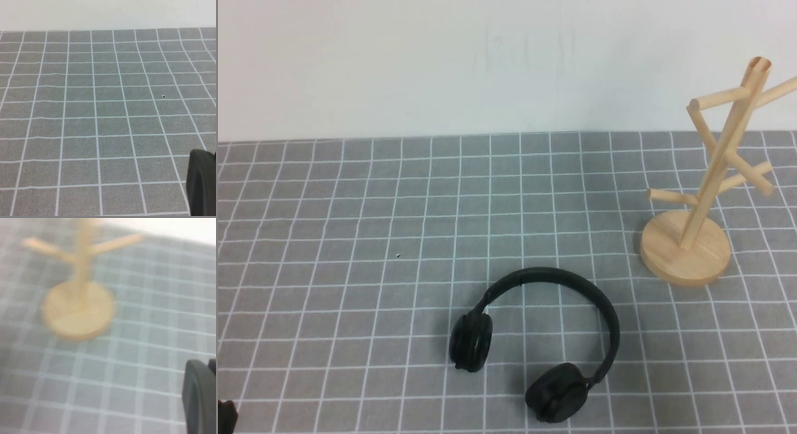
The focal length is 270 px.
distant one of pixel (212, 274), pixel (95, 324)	pixel (212, 274)
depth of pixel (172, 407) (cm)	38.8
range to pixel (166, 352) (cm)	44.2
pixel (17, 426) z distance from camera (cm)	34.6
